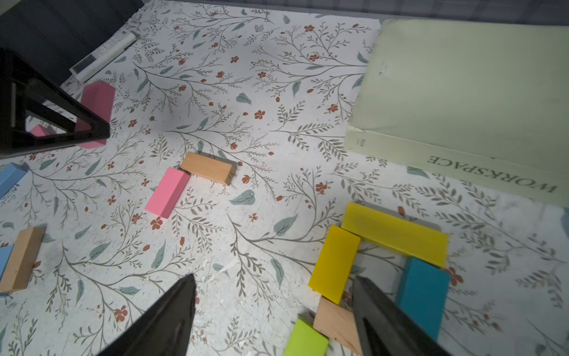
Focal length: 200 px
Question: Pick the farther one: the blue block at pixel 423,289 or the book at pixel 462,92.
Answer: the book

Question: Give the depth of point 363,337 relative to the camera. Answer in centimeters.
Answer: about 8.7 centimeters

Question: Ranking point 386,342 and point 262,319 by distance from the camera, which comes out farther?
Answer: point 262,319

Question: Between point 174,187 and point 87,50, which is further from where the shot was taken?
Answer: point 87,50

